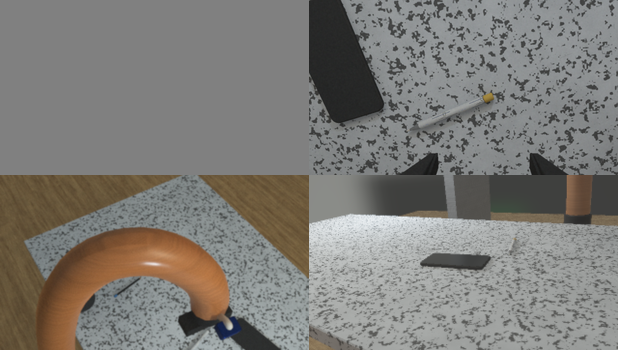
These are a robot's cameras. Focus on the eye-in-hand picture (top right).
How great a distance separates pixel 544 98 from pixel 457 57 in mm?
129

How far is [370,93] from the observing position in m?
0.36

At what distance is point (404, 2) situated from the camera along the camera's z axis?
332mm

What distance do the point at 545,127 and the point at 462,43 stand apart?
0.16 metres

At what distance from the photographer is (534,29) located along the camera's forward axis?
0.32 metres

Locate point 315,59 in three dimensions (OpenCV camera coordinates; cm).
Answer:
(-18.9, -3.6, 35.3)

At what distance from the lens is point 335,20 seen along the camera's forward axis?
338 millimetres

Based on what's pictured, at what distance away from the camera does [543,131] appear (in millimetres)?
356

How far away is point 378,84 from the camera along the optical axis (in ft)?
1.19

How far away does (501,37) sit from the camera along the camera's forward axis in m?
0.33

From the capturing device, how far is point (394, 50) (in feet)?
1.14

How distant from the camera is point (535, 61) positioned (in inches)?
13.15

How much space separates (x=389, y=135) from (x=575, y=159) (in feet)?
0.86

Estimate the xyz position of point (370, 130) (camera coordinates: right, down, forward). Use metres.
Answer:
(-0.129, 0.060, 0.379)

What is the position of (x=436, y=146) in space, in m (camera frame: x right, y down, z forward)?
(-0.038, 0.083, 0.377)
